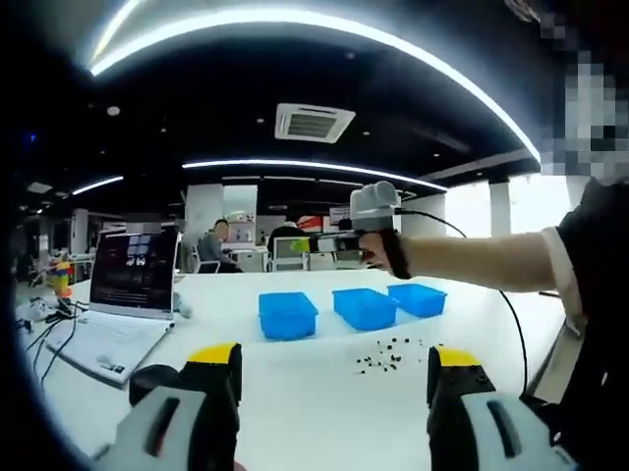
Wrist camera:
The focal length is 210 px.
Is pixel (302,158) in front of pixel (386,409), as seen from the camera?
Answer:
Nope.
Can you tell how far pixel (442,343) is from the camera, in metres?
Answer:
About 0.34 m.
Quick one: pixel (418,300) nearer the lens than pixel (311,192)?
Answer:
Yep.
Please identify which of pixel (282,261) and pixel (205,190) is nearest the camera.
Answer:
Pixel (282,261).
